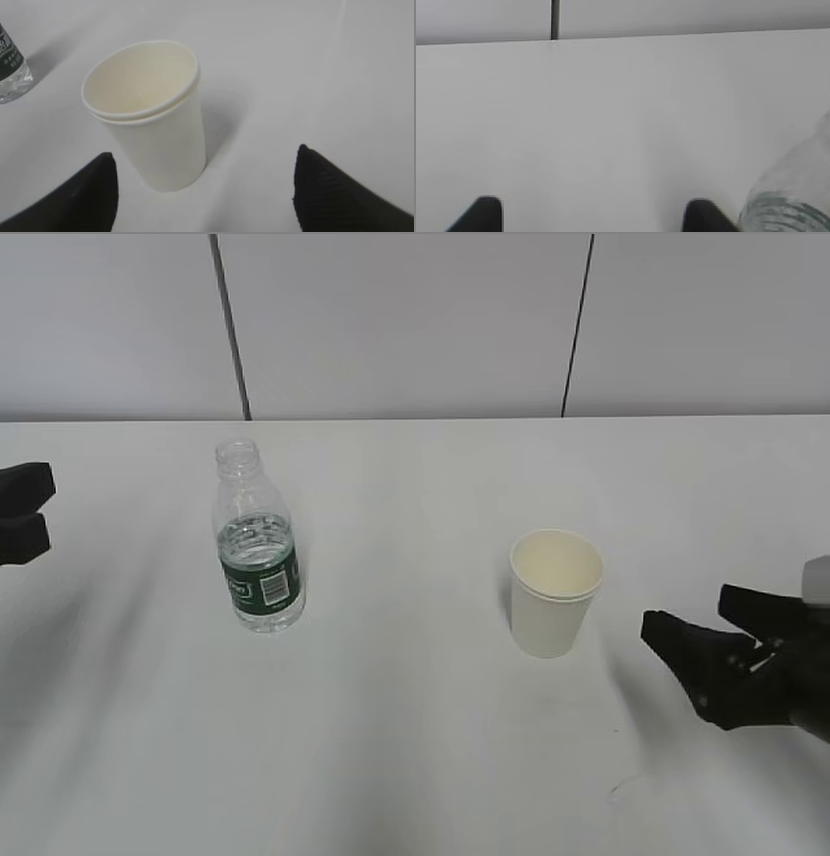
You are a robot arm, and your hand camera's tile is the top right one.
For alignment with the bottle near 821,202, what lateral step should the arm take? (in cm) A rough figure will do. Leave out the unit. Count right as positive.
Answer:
9
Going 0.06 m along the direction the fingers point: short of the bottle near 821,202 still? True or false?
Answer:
True.
